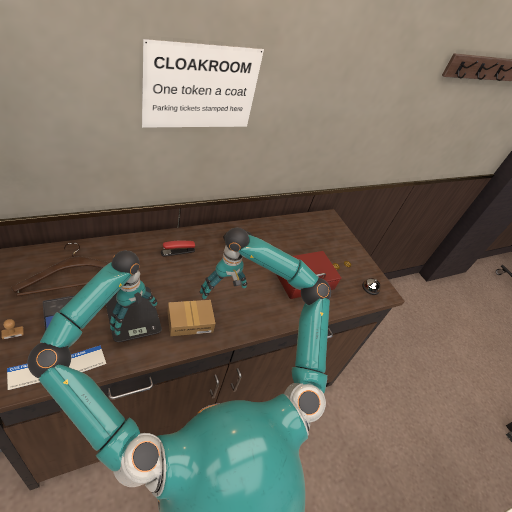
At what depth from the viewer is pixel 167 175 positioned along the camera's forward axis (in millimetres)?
1633

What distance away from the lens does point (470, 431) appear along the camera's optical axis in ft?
8.059

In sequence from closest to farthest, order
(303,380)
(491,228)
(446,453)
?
(303,380) → (446,453) → (491,228)

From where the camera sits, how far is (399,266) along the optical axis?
3156mm

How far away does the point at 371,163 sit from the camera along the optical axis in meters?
2.095

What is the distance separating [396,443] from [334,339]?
937mm

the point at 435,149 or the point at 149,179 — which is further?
the point at 435,149

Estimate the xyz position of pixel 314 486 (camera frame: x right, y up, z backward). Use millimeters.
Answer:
(303, -1194, -2040)

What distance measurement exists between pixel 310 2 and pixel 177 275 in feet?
3.659

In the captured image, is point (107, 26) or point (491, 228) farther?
point (491, 228)

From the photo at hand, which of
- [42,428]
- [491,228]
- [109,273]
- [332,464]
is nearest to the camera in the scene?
[109,273]

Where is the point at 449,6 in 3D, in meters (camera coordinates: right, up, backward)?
(0.773, 0.996, -1.572)

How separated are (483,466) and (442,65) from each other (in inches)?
87.58

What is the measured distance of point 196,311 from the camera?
1.464 metres

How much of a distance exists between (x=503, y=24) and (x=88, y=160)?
1.870 metres

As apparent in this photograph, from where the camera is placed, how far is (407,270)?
3.266 metres

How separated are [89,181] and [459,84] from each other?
5.804ft

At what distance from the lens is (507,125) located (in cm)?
233.3

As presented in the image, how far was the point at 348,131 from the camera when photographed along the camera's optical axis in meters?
1.857

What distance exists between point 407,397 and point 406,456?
37.7 cm

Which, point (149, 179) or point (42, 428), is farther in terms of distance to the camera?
point (149, 179)

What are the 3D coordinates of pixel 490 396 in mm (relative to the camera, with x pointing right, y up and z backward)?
(1591, -953, -2672)

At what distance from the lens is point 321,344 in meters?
1.149
